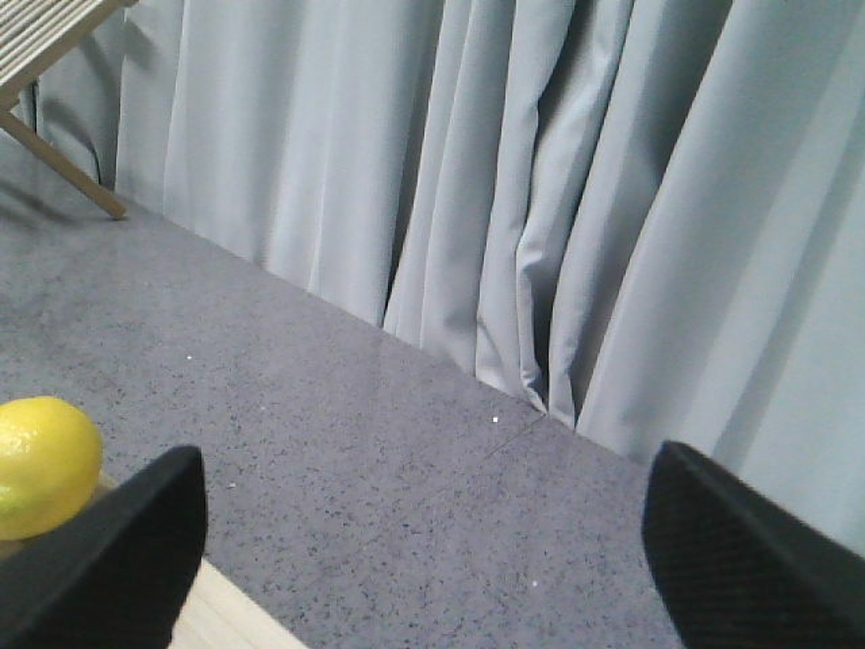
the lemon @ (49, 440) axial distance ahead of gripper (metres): 0.18
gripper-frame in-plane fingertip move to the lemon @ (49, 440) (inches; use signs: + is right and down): [-7, 4]
